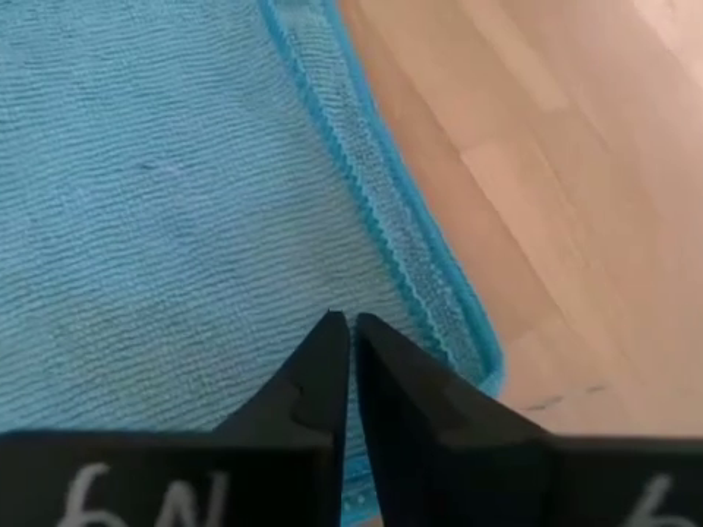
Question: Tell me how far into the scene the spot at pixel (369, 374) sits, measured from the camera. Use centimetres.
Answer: 8.9 cm

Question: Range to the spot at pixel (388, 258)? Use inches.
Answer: 5.0 in

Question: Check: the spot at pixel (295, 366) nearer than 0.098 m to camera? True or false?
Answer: True

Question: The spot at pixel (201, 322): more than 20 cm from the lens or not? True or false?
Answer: False

